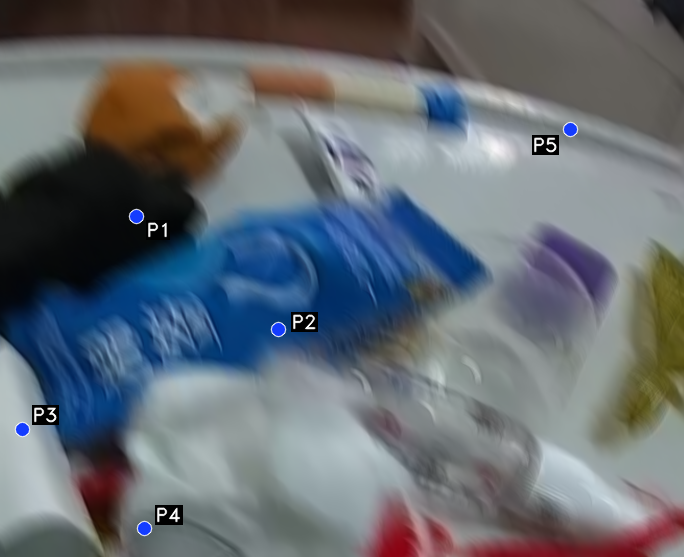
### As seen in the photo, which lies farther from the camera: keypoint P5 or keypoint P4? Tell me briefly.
Looks like keypoint P5.

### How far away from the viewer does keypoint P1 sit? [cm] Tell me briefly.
That's 16.7 centimetres.

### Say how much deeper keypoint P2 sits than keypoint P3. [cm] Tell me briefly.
About 3.6 centimetres further away.

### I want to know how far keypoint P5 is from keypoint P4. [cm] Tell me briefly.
Close to 32.6 centimetres.

